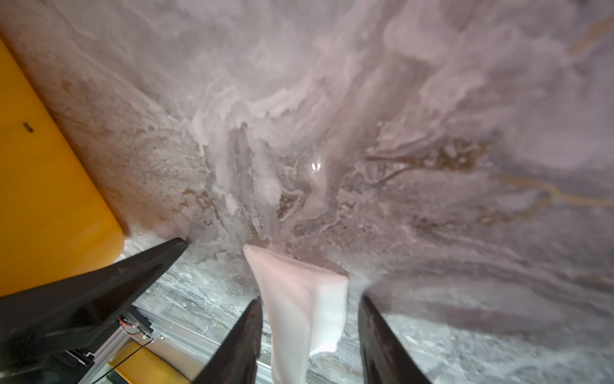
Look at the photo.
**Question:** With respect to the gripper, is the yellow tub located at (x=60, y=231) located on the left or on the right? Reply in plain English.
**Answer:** To grasp the yellow tub located at (x=60, y=231), the jaws have to slide left.

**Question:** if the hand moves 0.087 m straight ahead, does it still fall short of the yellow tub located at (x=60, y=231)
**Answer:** no

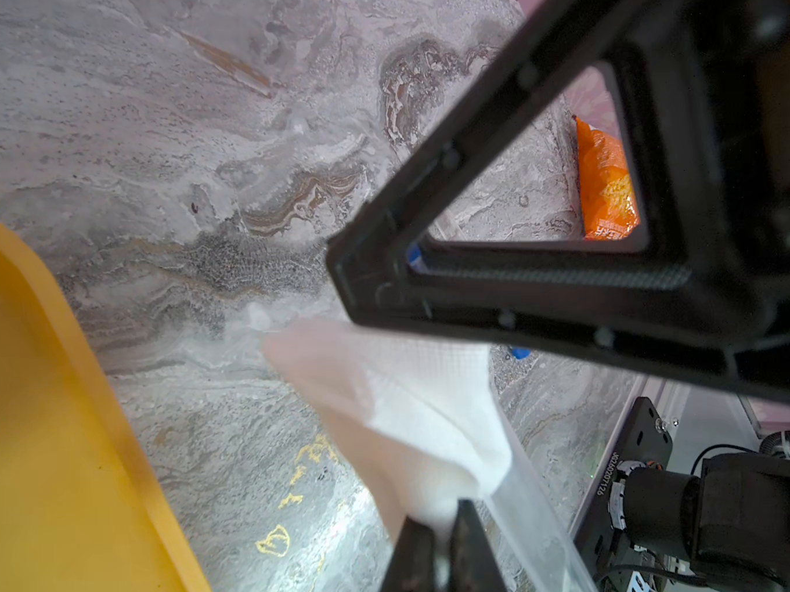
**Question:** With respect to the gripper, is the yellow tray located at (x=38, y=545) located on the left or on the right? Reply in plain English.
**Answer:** To grasp the yellow tray, the jaws have to slide left.

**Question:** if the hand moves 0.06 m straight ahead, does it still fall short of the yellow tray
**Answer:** no

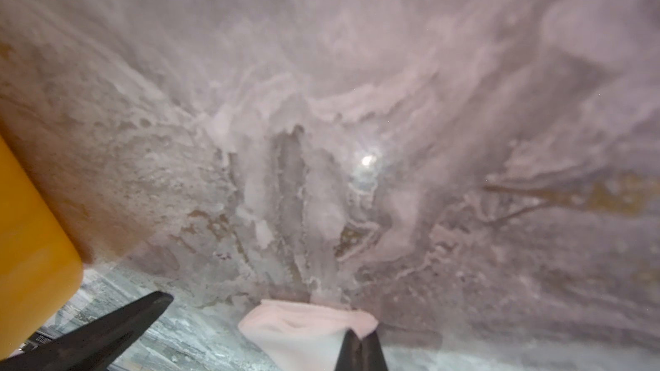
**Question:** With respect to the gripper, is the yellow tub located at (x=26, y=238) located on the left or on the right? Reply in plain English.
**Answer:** To grasp the yellow tub located at (x=26, y=238), the jaws have to slide left.

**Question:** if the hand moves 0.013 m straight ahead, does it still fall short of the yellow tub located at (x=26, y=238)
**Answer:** yes

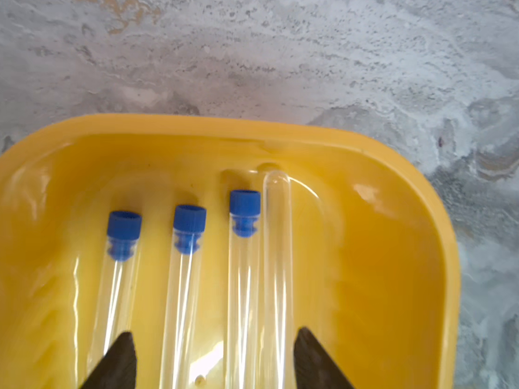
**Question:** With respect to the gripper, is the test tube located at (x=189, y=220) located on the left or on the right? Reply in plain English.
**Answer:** To grasp the test tube located at (x=189, y=220), the jaws have to slide left.

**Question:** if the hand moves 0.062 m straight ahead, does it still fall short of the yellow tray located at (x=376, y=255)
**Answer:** no

